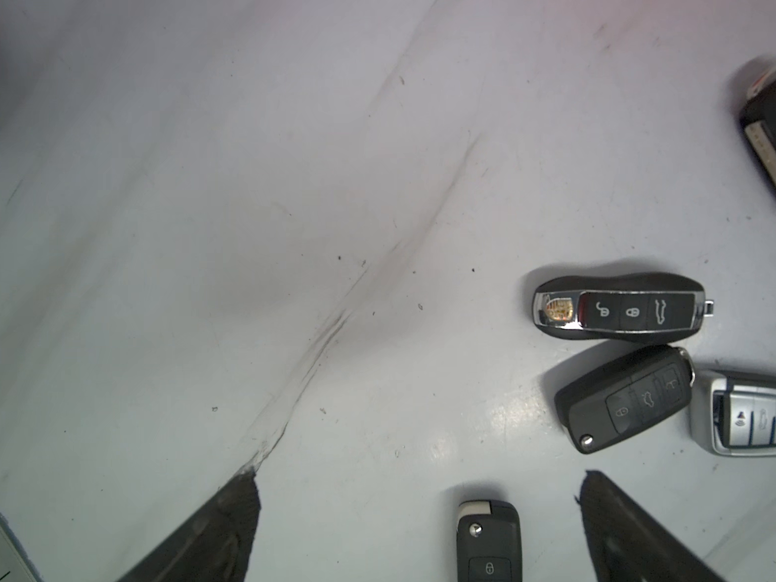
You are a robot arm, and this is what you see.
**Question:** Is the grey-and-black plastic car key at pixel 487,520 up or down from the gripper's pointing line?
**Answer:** Down.

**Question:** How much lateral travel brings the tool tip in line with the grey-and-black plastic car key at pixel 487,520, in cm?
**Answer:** 3.9 centimeters to the right.

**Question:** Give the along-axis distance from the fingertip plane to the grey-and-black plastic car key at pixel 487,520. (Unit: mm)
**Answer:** 40 millimeters.

